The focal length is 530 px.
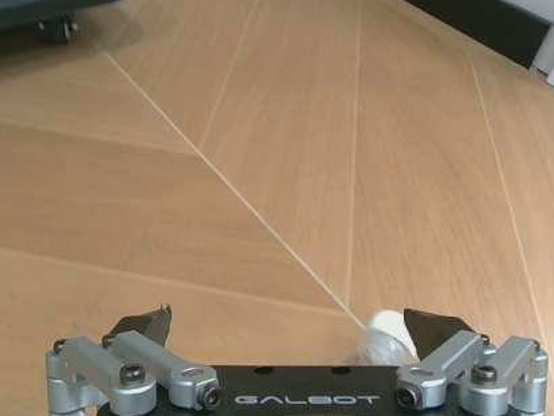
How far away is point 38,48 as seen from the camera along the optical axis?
560 millimetres

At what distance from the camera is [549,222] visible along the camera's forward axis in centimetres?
46.9

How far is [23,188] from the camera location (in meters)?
0.42

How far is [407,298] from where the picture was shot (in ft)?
1.28

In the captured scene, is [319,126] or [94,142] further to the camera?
[319,126]

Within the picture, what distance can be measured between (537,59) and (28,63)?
58.9cm

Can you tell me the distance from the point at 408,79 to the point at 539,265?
27.1 cm

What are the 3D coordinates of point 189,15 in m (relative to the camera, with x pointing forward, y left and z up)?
(0.654, 0.110, 0.243)

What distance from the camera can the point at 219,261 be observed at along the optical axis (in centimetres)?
39.1

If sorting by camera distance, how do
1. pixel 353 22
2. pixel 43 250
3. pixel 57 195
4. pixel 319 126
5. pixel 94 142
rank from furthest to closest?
pixel 353 22
pixel 319 126
pixel 94 142
pixel 57 195
pixel 43 250

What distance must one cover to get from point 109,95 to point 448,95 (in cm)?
37.0

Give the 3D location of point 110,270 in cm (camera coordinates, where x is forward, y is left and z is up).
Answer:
(37.3, 11.9, -4.5)

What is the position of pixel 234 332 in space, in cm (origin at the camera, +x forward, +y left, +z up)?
(35.2, 2.9, -8.3)

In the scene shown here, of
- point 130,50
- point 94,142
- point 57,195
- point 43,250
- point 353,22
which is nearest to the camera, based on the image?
point 43,250

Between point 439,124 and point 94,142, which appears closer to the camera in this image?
point 94,142

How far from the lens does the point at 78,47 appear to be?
0.57 metres

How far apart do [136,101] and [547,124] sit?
0.44m

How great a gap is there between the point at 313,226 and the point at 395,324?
0.421 feet

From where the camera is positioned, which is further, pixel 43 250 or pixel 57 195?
pixel 57 195

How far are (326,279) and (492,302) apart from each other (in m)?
0.13

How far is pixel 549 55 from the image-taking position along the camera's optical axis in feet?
2.06

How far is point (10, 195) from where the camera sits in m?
0.41

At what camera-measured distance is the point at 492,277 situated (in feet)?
1.36
